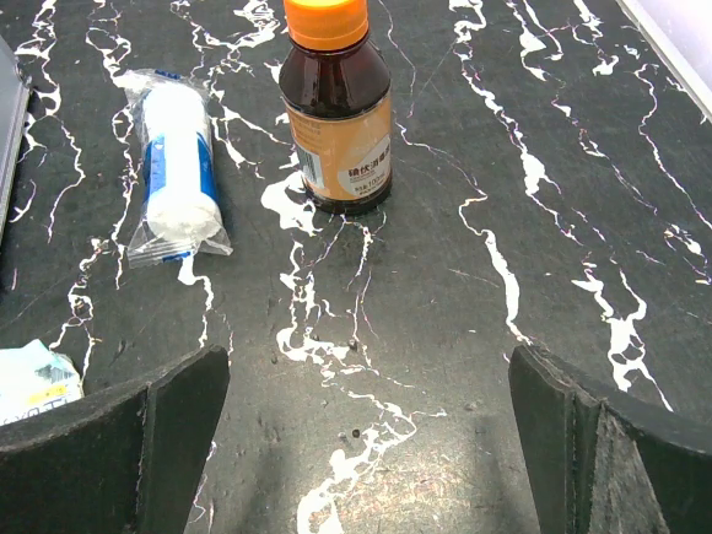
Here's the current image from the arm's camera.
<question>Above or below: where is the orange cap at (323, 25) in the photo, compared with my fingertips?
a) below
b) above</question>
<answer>b) above</answer>
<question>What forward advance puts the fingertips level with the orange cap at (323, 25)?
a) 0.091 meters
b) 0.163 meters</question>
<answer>a) 0.091 meters</answer>
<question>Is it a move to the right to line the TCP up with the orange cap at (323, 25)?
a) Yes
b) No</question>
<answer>b) No</answer>
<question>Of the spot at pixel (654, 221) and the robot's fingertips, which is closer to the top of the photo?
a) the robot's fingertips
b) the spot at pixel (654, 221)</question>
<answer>b) the spot at pixel (654, 221)</answer>
